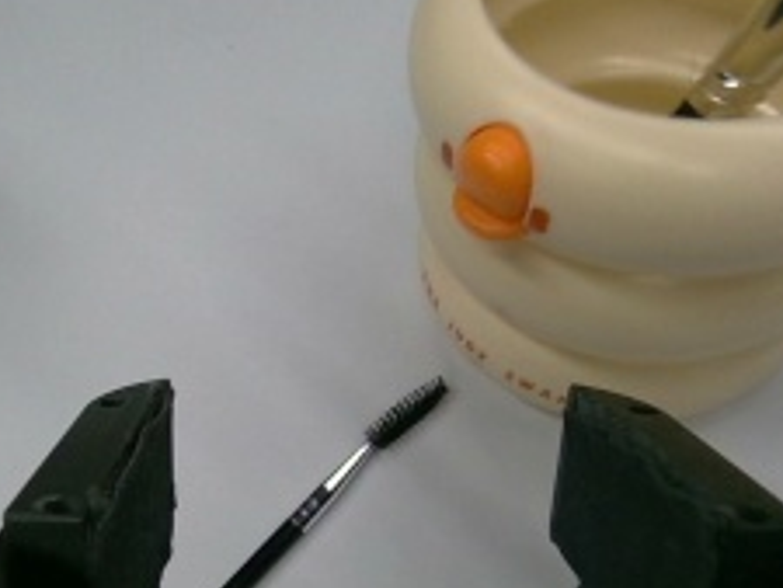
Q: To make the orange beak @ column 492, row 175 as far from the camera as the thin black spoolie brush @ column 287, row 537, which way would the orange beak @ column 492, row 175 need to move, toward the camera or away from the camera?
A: away from the camera
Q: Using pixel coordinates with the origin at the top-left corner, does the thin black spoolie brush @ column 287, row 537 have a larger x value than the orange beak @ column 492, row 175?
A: no
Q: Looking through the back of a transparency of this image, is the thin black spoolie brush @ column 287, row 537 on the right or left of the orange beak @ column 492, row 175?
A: right
